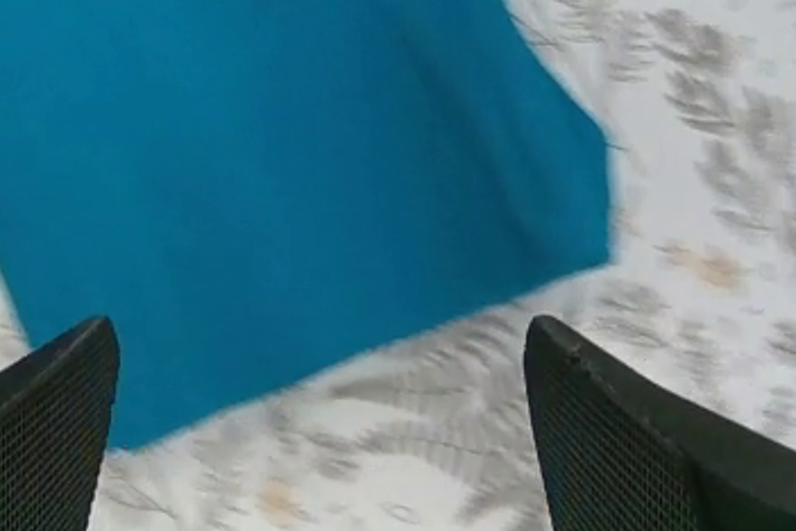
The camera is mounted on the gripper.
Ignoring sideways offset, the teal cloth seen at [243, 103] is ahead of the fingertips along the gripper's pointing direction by 17 centimetres.
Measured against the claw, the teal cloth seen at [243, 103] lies left.
